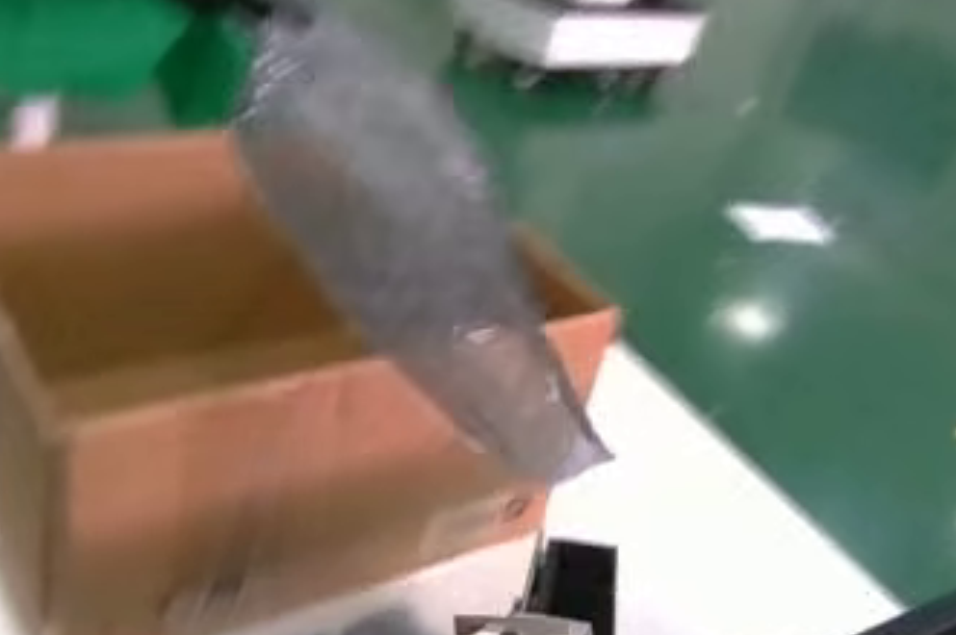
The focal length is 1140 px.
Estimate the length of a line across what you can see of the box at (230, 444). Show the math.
Actual size ≈ 28.7 cm
Edges: (130, 139), (285, 611)
Size in pixels = √((285 − 130)² + (611 − 139)²) = 497 px
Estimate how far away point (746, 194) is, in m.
3.051
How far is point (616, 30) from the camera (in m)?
3.223
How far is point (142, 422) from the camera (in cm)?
46.2
